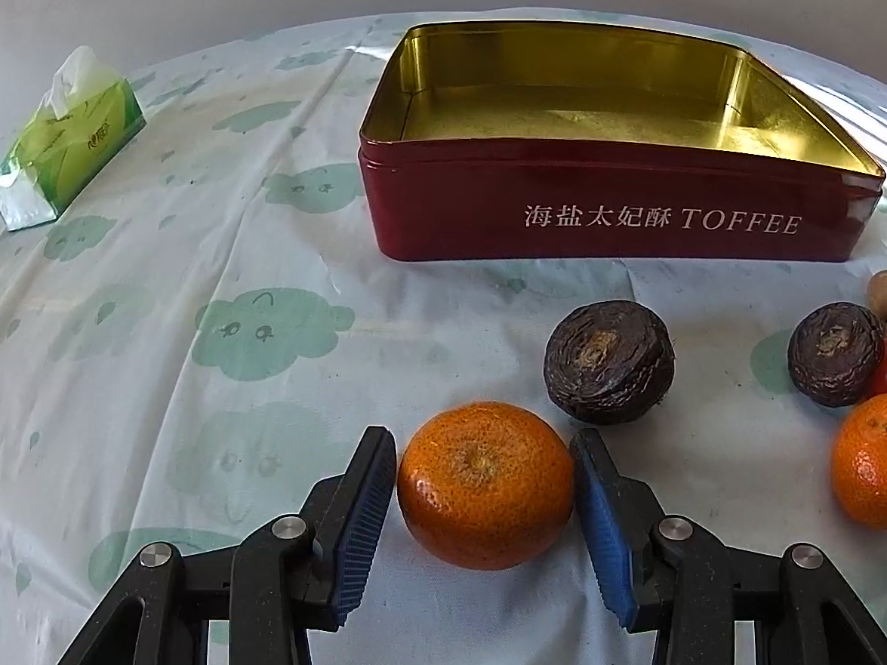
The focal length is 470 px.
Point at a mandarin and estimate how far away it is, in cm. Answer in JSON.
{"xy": [485, 483], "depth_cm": 9.3}
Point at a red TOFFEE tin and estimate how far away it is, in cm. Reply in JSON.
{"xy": [614, 207], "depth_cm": 16.0}
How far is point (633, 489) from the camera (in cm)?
8.8
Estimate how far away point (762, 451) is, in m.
0.123
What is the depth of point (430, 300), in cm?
16.7
